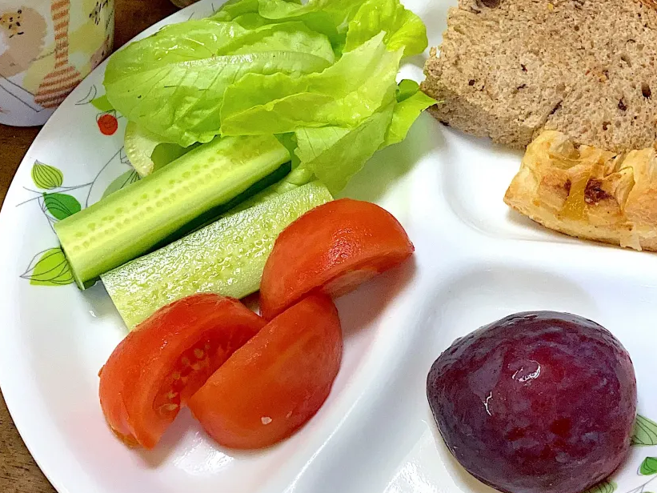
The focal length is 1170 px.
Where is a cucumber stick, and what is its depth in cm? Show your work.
Position in the image: (166, 202)
Edge pixels: (66, 257), (280, 143)
Span in pixels = sqrt((280 - 66)**2 + (257 - 143)**2) = 242 px
Real span ~ 8.4 cm
Distance from the camera = focal length * real span / span in pixels = 1170 * 8.4 / 242 = 40.6 cm
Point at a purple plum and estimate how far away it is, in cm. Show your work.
Position in the image: (536, 402)
Edge pixels: (427, 393), (635, 412)
Span in pixels = sqrt((635 - 427)**2 + (412 - 393)**2) = 209 px
Real span ~ 6.3 cm
Distance from the camera = focal length * real span / span in pixels = 1170 * 6.3 / 209 = 35.3 cm
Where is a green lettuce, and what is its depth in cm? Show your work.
Position in the image: (282, 76)
Edge pixels: (104, 83), (426, 45)
Span in pixels = sqrt((426 - 104)**2 + (83 - 45)**2) = 324 px
Real span ~ 11.8 cm
Distance from the camera = focal length * real span / span in pixels = 1170 * 11.8 / 324 = 42.6 cm
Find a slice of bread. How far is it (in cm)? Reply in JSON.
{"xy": [559, 61], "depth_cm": 43.4}
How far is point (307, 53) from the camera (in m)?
0.432
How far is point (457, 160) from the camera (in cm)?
43.7
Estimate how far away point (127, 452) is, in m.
0.369
